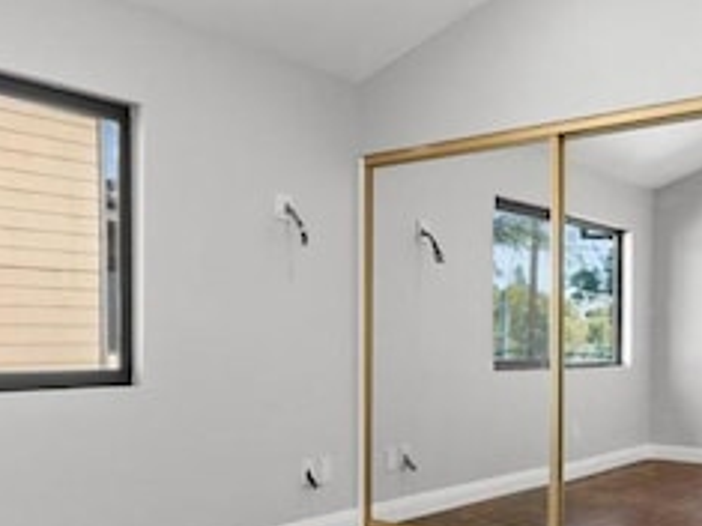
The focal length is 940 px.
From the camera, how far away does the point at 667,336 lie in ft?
13.9

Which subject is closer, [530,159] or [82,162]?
[82,162]

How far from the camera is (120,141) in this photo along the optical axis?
3940mm

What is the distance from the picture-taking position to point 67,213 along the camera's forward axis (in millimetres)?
3773

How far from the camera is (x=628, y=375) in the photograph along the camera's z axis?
4.33m

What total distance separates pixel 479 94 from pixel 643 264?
1114 mm

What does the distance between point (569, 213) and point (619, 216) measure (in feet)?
0.71

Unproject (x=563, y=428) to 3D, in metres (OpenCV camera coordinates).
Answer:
(0.95, 0.76, 4.40)

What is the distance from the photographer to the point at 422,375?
4.91 m

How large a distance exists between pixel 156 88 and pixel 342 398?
6.19 ft

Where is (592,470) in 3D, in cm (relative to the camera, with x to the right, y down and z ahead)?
(108, 95, 435)

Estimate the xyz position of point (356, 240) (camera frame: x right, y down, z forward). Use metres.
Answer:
(0.02, -0.11, 5.07)

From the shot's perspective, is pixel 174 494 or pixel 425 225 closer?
pixel 174 494

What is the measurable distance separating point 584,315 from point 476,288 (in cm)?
57

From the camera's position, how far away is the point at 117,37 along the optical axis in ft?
12.7

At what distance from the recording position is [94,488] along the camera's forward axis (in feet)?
11.9

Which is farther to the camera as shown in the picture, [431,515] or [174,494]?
[431,515]

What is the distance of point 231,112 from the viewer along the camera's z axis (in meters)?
4.37

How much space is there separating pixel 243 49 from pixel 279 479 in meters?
2.05

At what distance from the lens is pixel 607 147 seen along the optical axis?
4370mm

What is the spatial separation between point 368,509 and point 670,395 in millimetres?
1669
